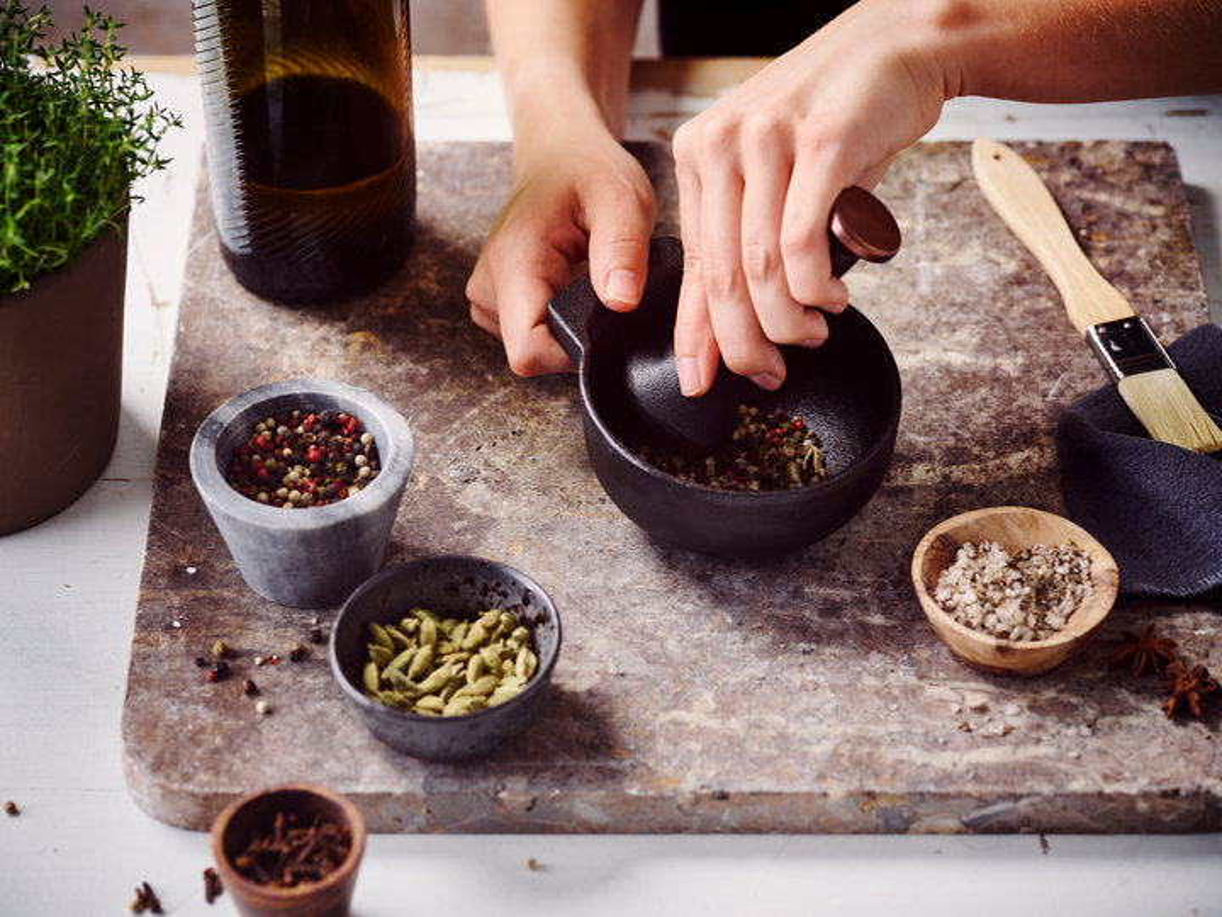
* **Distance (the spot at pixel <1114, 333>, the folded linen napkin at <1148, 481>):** 9 centimetres
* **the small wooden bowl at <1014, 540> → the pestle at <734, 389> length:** 12 centimetres
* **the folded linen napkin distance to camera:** 72 centimetres
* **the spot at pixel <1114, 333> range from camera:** 79 centimetres
